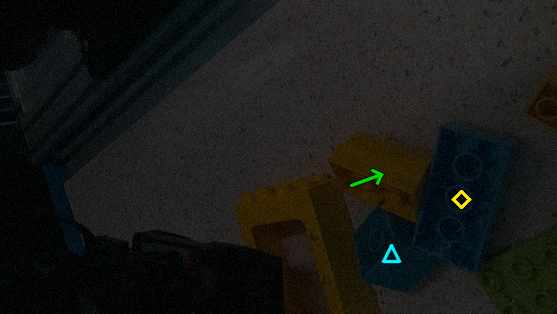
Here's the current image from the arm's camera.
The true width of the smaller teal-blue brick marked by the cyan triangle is 4.3 cm.
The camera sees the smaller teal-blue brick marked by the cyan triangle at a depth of 21.8 cm.
